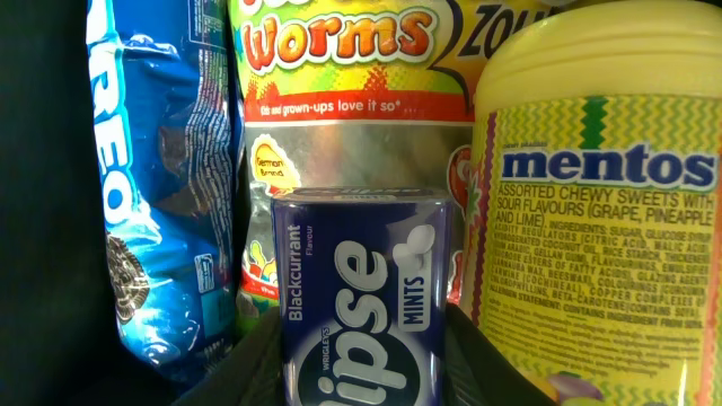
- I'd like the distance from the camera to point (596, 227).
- ~68 millimetres
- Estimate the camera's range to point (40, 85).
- ~113 millimetres
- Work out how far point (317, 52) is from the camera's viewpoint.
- ~117 millimetres
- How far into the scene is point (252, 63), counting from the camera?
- ~130 millimetres
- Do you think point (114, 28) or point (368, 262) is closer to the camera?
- point (368, 262)
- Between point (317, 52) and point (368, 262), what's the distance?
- ~76 millimetres
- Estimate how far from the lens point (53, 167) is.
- ~119 millimetres
